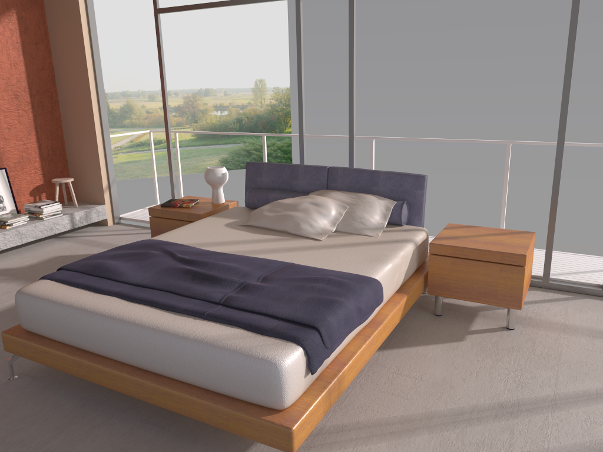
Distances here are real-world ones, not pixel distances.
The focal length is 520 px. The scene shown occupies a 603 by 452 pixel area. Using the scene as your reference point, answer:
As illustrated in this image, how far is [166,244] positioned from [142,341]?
47.8 inches

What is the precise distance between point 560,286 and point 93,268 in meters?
3.47

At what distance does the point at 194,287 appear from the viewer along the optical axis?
284 cm

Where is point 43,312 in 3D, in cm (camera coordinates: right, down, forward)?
(-141, 47, 286)

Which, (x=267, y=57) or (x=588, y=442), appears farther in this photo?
(x=267, y=57)

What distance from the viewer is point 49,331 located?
2.87m

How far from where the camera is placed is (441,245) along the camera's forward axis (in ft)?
11.8

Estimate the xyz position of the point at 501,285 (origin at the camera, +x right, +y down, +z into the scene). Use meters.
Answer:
(1.32, 0.40, 3.46)

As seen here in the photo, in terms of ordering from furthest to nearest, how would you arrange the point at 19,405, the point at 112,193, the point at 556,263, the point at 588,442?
the point at 112,193 → the point at 556,263 → the point at 19,405 → the point at 588,442

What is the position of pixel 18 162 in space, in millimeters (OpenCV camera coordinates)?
(-3212, -725, 5928)

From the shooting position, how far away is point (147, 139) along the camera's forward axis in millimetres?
22540

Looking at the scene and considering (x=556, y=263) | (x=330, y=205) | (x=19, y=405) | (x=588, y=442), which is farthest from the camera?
(x=556, y=263)

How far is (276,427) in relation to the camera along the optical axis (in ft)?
7.11

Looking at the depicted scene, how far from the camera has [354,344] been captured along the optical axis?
279 cm

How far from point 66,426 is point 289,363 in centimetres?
132

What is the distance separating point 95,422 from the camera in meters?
2.70

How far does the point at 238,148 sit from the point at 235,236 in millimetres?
20715

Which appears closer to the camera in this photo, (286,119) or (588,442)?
(588,442)

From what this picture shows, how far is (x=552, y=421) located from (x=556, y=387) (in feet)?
1.08

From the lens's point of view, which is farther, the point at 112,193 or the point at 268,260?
the point at 112,193

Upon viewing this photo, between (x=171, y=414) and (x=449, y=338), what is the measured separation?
6.01ft

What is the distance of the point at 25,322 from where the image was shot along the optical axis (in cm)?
299

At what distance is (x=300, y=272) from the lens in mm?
3054
